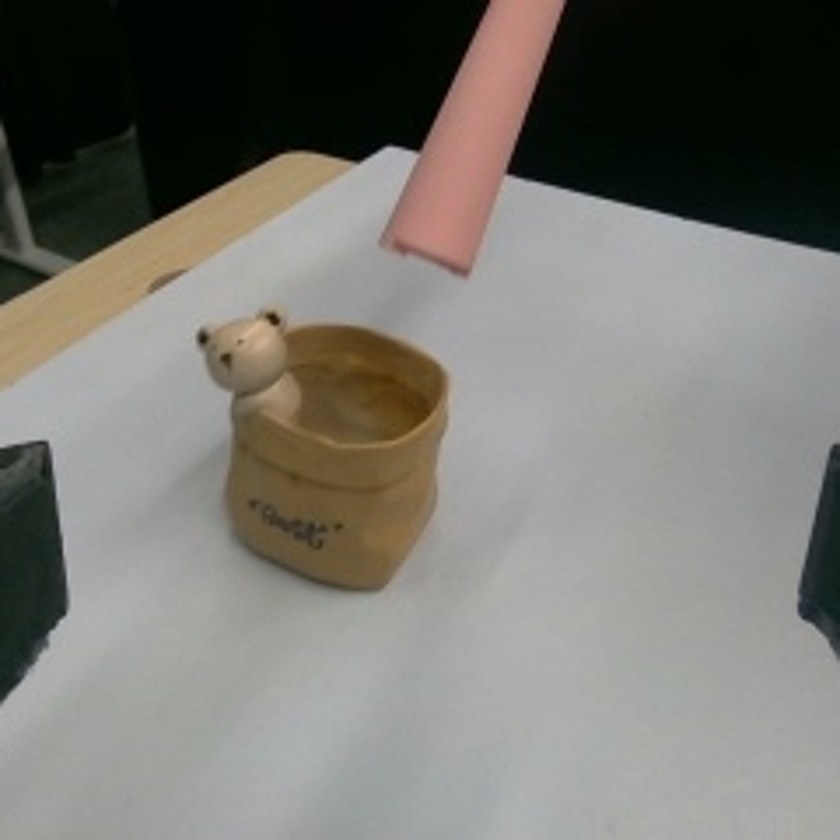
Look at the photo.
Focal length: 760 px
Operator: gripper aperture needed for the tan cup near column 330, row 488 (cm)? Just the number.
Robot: 6.9
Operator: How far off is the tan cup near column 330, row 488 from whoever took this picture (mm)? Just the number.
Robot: 259
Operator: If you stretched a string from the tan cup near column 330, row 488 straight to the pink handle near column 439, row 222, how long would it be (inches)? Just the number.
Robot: 3.8
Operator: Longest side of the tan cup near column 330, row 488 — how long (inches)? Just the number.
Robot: 3.9
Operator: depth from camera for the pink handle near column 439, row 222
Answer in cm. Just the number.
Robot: 22.0
